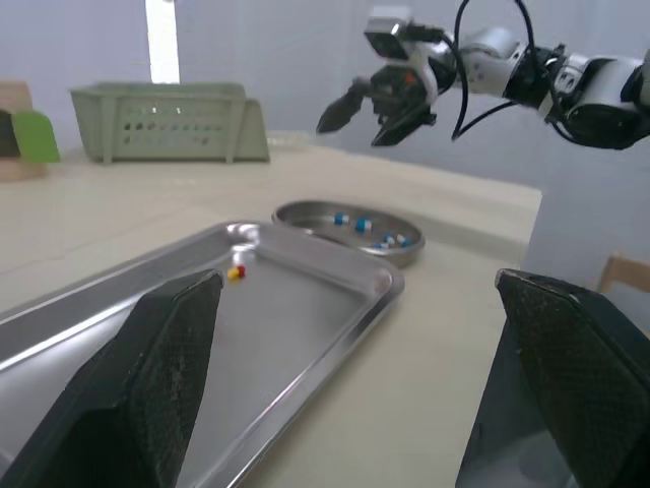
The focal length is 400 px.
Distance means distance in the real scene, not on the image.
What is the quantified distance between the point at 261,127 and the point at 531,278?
2.201 ft

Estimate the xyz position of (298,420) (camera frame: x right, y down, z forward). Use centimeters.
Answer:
(-1.6, 10.1, 23.0)

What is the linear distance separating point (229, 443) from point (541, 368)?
7.04 inches

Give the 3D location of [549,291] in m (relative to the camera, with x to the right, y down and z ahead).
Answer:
(0.045, 0.009, 0.080)

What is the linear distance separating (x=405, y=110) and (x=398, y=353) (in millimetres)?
245

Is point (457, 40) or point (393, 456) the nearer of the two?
point (393, 456)

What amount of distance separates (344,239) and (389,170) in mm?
367

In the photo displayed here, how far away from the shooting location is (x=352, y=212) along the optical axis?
50.5 cm

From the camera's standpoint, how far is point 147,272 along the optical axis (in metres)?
0.339

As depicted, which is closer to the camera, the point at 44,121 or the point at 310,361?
the point at 310,361

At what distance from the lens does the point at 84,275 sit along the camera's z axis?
35.4 cm

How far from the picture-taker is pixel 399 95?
404 mm

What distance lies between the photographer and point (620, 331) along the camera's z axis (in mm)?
66

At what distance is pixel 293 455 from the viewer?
21.0 cm

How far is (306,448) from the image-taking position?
8.42 inches

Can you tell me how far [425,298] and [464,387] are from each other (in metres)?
0.104

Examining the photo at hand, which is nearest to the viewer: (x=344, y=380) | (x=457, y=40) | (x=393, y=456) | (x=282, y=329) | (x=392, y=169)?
(x=393, y=456)

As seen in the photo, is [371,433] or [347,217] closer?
[371,433]

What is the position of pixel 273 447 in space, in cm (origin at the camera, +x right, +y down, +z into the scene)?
(-2.8, 10.8, 21.3)

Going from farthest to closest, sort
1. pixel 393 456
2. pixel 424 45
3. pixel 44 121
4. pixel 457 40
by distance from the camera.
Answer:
pixel 44 121 → pixel 457 40 → pixel 424 45 → pixel 393 456

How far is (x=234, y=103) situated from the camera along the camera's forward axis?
67.1 centimetres

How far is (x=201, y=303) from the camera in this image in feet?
0.279

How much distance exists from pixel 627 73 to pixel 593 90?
28 millimetres
